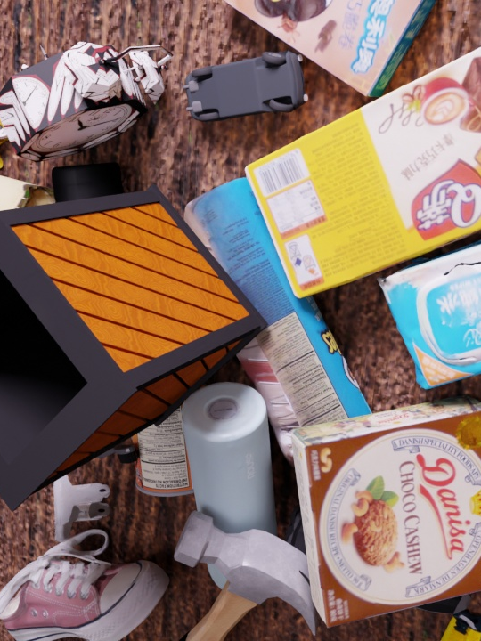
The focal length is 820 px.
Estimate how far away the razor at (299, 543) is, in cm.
67.2
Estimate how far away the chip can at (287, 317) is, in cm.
65.2
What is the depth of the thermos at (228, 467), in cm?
67.5
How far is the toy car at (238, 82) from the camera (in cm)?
63.6
